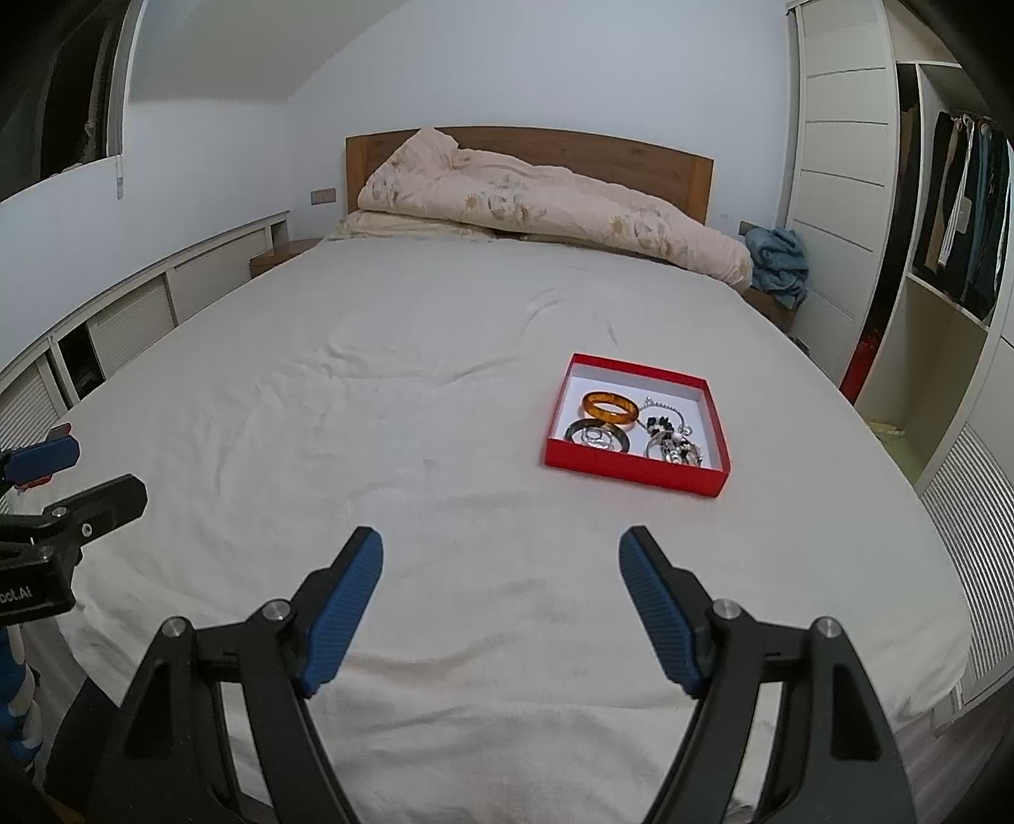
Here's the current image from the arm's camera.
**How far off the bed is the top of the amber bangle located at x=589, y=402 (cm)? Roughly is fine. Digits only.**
2

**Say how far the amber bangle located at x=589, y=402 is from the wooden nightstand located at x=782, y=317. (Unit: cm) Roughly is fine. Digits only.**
163

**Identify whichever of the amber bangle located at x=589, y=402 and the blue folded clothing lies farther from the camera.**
blue folded clothing

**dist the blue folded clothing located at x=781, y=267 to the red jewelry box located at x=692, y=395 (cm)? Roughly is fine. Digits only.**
145

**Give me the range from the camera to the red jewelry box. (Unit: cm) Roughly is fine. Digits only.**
52

